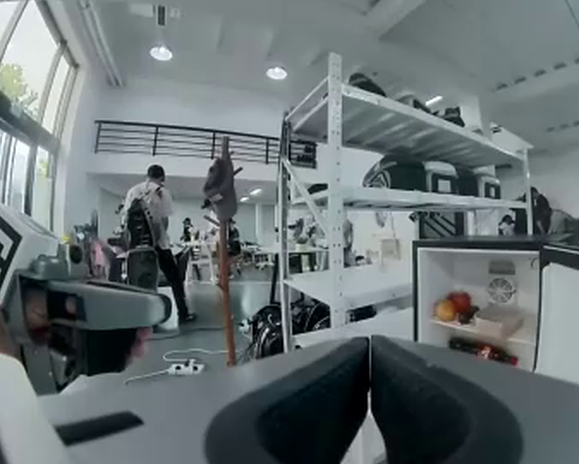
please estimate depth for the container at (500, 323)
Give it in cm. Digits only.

49.4

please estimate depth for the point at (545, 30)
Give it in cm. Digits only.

105.7

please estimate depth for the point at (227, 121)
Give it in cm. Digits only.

651.2

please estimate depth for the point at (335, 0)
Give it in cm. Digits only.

145.4

